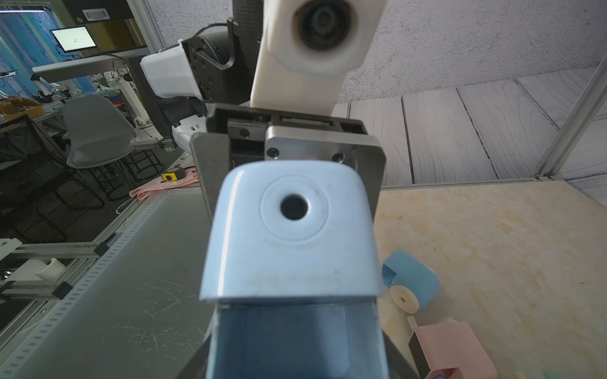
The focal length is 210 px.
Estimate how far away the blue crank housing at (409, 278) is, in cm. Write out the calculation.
Physical size ≈ 7.4 cm
Edges: (392, 297), (423, 264)
Apparent size = √((423 − 392)² + (297 − 264)²) = 45 px
Depth = focal length × physical size / apparent size = 210 × 7.4 / 45 = 34.5 cm
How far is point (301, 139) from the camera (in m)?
0.114
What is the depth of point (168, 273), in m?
0.469
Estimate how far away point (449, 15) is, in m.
0.453
